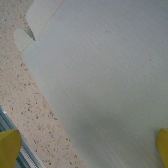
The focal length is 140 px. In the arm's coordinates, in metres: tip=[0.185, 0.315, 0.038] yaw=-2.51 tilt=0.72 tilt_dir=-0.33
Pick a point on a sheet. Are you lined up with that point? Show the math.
Sheet: at (121, 70)
Where the gripper would land, going straight down: (103, 128)
Gap right in the picture: about 0.018 m
Gap up in the picture: about 0.049 m
Picture right, in the arm's axes = (cos(yaw), sin(yaw)) = (cos(-2.51), sin(-2.51)) = (-0.807, -0.590)
Picture up, in the arm's axes = (-sin(yaw), cos(yaw)) = (0.590, -0.807)
Move = gap right * picture right + gap up * picture up = 0.018 * (-0.807, -0.590) + 0.049 * (0.590, -0.807) = (0.014, -0.050) m
Target = tip + move = (0.185, 0.315) + (0.014, -0.050) = (0.199, 0.265) m
Length of the move = sqrt(0.014^2 + (-0.050)^2) = 0.052 m
Lined up (within 0.02 m)? 0.052 >= 0.02, so no
